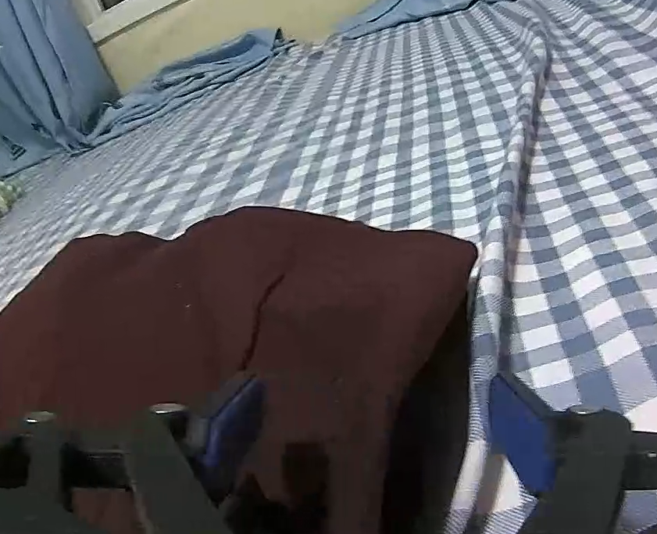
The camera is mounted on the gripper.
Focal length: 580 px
- farthest of the spot at pixel (587, 7) and the spot at pixel (285, 317): The spot at pixel (587, 7)
- the spot at pixel (387, 249) distance to camera: 10.1 in
- camera range to the spot at pixel (129, 17): 54.5 in
- 3D dist the spot at pixel (275, 152) to the spot at pixel (387, 249): 16.5 in
